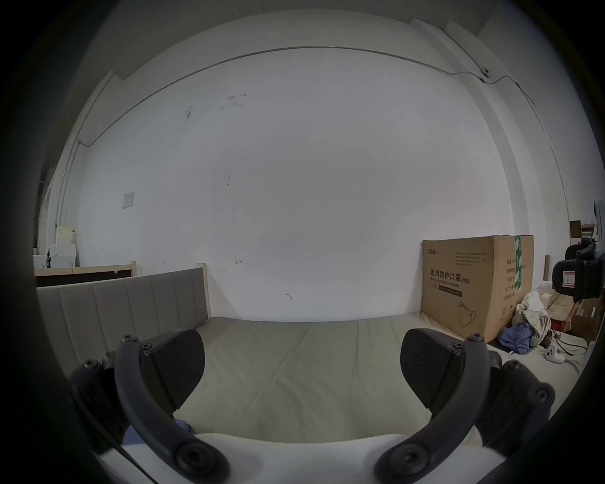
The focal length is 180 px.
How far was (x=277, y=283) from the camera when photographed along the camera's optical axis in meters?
1.13

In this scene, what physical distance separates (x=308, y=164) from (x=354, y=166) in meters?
0.32

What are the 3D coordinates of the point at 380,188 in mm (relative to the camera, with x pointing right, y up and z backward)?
(525, 370, -1109)

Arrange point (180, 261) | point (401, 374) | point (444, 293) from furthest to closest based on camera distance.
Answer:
point (180, 261) > point (444, 293) > point (401, 374)

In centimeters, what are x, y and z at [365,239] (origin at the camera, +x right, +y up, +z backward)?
(40.6, 2.1, -110.6)

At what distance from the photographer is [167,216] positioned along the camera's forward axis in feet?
3.92

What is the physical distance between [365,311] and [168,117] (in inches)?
102.98

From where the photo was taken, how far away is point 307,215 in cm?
113.5

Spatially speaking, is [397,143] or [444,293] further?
[397,143]

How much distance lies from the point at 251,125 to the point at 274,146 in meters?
0.30

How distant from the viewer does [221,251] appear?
1.16m

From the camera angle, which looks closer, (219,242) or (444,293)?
(444,293)

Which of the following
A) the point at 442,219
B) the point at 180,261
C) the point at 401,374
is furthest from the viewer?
the point at 180,261

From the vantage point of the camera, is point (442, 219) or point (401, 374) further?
point (442, 219)

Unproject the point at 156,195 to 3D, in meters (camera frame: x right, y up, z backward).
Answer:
(-1.310, 0.419, -1.212)

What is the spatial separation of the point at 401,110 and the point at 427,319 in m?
1.65

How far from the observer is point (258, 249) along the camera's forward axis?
1146 mm

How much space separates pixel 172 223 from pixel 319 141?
4.260 feet

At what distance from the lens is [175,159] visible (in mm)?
1214

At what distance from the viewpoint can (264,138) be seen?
3.845 ft

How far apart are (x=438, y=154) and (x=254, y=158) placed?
146.7 centimetres

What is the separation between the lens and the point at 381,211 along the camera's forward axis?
110.5 centimetres

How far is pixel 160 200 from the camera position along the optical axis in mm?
1207
